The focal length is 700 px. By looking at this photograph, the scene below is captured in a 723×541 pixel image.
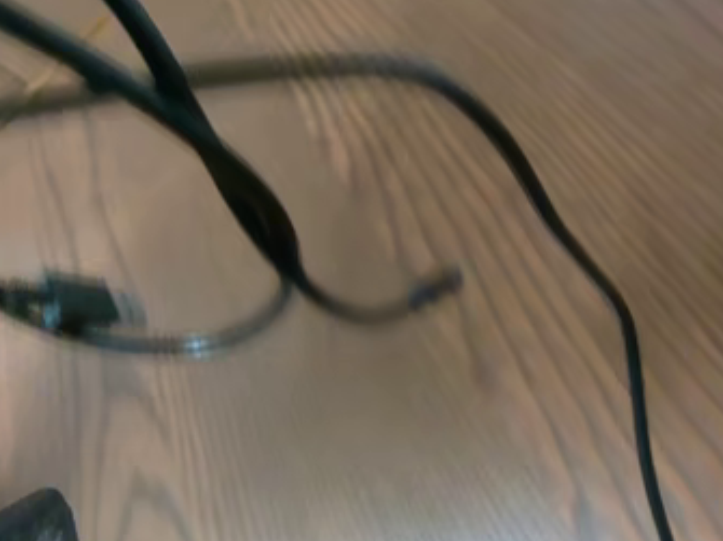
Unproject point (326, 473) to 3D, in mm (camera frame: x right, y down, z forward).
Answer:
(-17, 103, 354)

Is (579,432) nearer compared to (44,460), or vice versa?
(579,432)

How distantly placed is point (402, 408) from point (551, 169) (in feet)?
0.471

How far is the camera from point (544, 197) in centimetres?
35.0

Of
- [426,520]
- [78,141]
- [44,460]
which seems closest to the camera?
[426,520]

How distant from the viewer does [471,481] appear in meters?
0.304

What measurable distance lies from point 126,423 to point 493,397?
26.8 centimetres

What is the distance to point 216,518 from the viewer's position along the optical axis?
38.4cm

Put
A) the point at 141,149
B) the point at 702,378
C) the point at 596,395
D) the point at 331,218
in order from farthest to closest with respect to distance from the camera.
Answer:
1. the point at 141,149
2. the point at 331,218
3. the point at 596,395
4. the point at 702,378

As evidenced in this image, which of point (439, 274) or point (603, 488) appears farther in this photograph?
point (439, 274)

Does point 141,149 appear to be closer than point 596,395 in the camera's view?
No

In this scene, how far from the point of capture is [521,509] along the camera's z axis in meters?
0.286

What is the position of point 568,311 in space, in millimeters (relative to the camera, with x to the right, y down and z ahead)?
(95, 19, 314)

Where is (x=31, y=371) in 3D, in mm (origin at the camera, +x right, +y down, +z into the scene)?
(-264, 82, 573)

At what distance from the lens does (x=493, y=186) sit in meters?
0.374

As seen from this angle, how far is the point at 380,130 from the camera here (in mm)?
451

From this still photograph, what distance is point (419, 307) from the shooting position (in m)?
0.366

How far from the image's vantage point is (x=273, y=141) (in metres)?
0.517

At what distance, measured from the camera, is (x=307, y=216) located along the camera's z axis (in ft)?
1.492

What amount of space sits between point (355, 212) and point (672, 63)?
0.193 m

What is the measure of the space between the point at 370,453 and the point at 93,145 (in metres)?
0.487

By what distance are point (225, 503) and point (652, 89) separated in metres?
0.312
